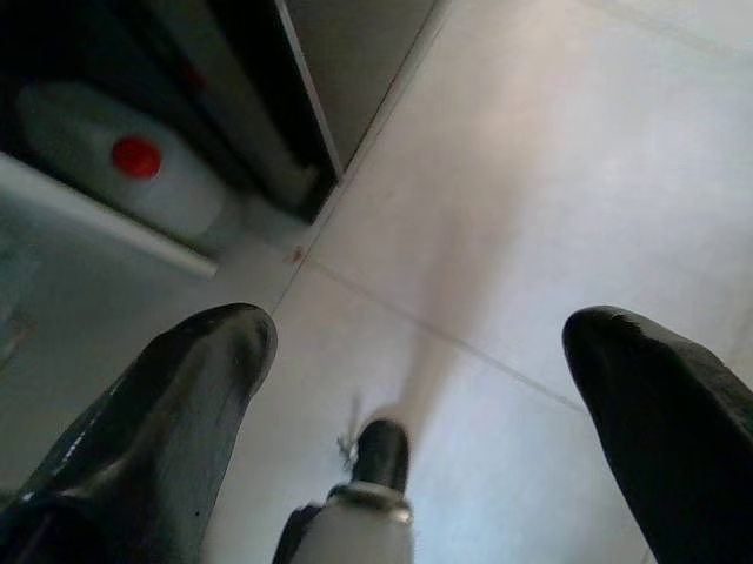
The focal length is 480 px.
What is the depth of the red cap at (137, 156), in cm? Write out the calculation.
Actual size ≈ 4.4 cm
Edges: (125, 173), (149, 140)
Size in pixels = √((149 - 125)² + (173 - 140)²) = 41 px
Depth = focal length · actual size / size in pixels = 480 · 4.4 / 41 = 51.5 cm
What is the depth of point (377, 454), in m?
0.587
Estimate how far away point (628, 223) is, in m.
0.653
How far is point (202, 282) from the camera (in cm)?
70.1
